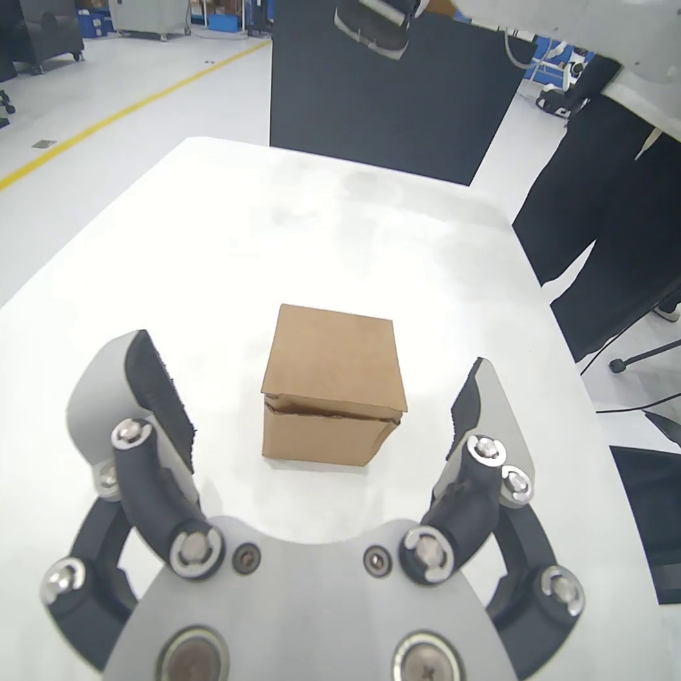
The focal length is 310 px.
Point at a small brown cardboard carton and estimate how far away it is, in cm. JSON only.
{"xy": [331, 386], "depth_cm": 16.9}
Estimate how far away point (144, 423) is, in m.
0.08
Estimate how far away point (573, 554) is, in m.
0.20
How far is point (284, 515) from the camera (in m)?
0.21
